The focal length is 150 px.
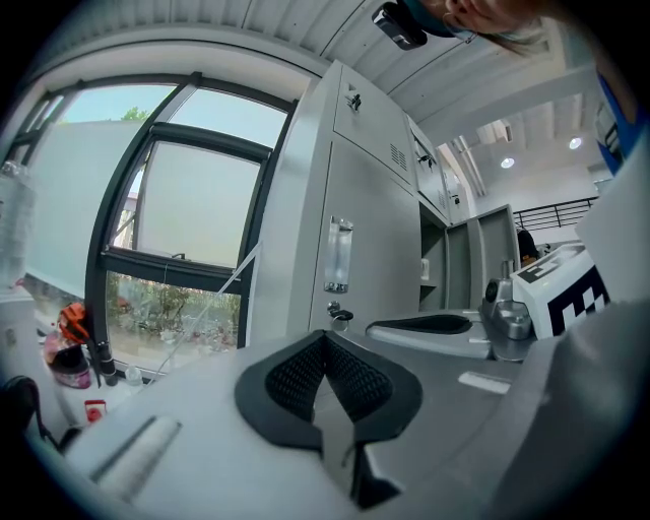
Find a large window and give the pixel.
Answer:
[174,235]

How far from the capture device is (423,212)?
0.427 m

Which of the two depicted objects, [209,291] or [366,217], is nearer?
[366,217]

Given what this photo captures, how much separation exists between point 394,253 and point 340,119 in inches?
11.88

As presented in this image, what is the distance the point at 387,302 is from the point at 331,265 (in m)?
0.138

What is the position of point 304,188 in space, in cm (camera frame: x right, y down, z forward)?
(-3.2, -9.9, 20.8)

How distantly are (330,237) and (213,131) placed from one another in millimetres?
1189

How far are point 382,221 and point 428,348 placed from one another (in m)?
0.236

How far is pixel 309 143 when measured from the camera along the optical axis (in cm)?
24.7

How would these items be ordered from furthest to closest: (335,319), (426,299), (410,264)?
(426,299) → (410,264) → (335,319)

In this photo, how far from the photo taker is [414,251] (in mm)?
332

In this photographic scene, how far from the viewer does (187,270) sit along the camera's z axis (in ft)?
2.145

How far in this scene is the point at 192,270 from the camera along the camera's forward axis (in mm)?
668

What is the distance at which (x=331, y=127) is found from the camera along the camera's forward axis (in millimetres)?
240

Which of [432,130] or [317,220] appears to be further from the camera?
[432,130]

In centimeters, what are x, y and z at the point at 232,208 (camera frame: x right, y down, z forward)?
(-60.4, -31.1, 87.1)

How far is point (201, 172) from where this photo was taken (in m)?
0.766

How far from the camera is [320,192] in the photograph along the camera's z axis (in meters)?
0.213
